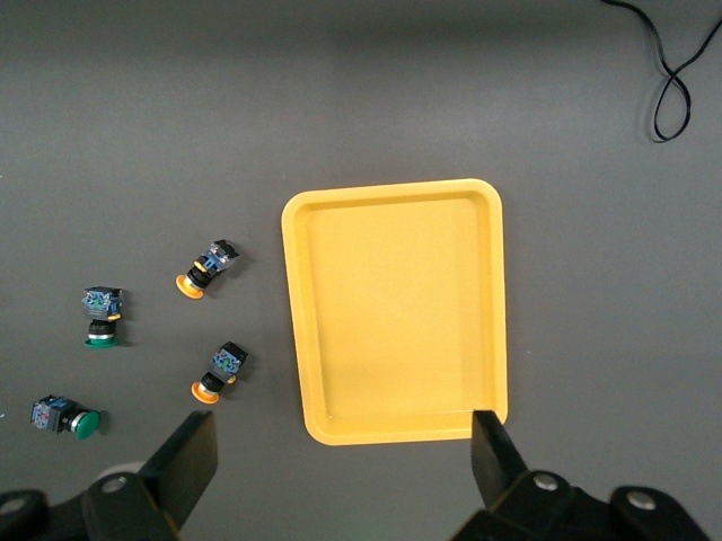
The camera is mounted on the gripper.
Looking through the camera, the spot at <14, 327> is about 0.605m away.
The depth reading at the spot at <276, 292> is 0.580m.
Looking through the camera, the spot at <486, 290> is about 0.559m away.
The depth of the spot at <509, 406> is 0.591m.
